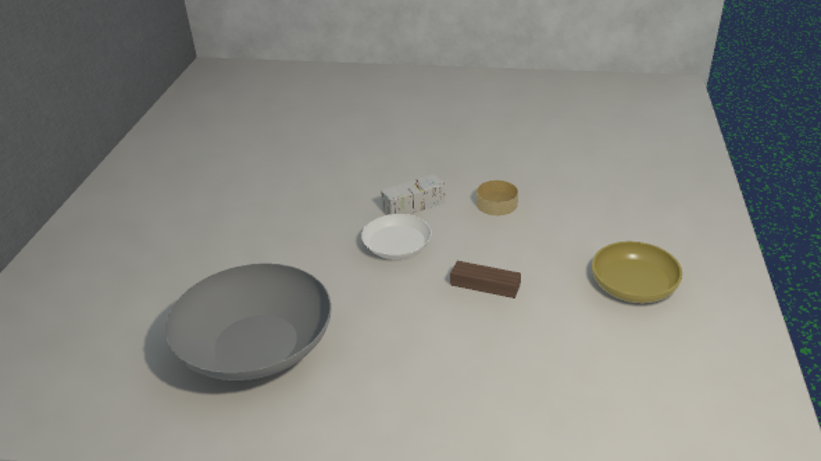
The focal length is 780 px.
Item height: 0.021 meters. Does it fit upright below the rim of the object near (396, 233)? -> No.
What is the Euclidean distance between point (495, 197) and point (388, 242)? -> Approximately 0.165 meters.
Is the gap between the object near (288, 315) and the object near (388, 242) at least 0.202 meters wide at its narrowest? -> No.
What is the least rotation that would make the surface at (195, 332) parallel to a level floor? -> Approximately 36°.
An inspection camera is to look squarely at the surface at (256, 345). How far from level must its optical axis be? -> Approximately 90°.
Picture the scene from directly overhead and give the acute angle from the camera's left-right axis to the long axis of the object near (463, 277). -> Approximately 21°.
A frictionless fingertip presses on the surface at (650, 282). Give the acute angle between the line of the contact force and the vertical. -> Approximately 0°.
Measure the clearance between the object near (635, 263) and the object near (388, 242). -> Approximately 0.191 meters.
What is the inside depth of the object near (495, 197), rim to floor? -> Approximately 0.017 meters.
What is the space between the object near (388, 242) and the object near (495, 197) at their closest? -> Approximately 0.082 meters.
